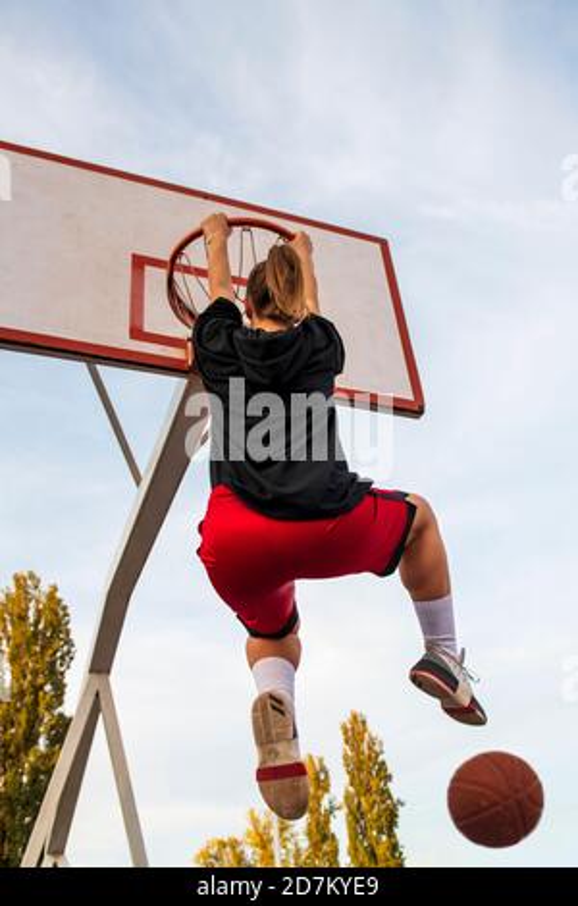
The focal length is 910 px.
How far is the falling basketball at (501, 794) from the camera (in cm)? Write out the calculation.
Opposite edges: (495, 751), (495, 849)
True size ≈ 29.6 cm
Size in the image = 849 − 751 = 98 px
Depth = focal length × true size ÷ size in the image = 910 × 29.6 ÷ 98 = 274.9 cm
